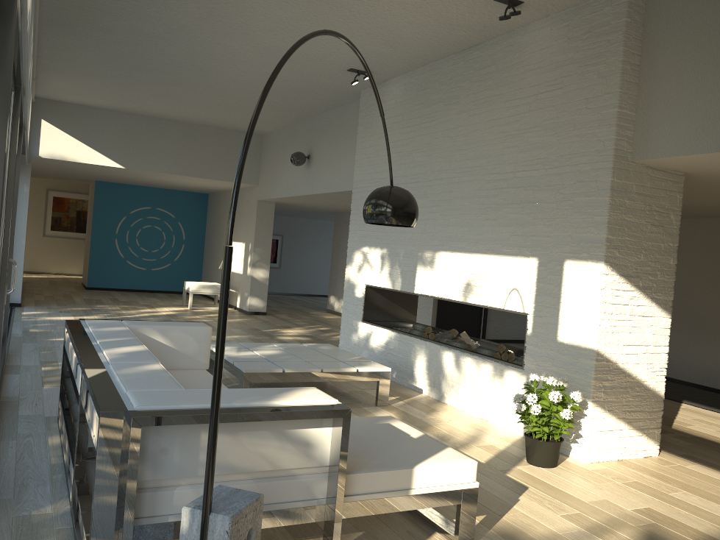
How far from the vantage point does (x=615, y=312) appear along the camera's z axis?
165 inches

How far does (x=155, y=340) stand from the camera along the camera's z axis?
13.5 feet

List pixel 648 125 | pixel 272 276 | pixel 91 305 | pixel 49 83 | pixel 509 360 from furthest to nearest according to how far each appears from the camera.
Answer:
pixel 272 276
pixel 91 305
pixel 49 83
pixel 509 360
pixel 648 125

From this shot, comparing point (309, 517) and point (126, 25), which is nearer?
point (309, 517)

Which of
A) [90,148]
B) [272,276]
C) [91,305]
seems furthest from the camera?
[272,276]

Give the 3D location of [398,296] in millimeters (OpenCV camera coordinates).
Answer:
(431, 296, 7208)

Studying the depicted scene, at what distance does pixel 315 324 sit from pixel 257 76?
4482 mm

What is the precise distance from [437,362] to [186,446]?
146 inches

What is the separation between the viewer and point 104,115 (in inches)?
389

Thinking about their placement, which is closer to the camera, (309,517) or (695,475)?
(309,517)

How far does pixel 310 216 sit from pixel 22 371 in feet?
33.5

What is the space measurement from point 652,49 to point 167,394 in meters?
3.58

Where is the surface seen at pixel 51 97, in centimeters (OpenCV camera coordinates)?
(-443, -247, 935)

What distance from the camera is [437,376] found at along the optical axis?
18.6ft

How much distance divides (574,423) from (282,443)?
2547 mm

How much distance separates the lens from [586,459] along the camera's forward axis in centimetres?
417

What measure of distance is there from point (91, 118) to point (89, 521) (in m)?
8.39

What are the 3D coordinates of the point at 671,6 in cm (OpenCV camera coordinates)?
(192, -162, 398)

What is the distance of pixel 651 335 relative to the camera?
437 cm

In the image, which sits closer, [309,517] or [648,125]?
[309,517]

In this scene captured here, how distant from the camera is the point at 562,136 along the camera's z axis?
4.51 m

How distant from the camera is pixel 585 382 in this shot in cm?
420

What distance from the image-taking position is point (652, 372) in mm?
4405
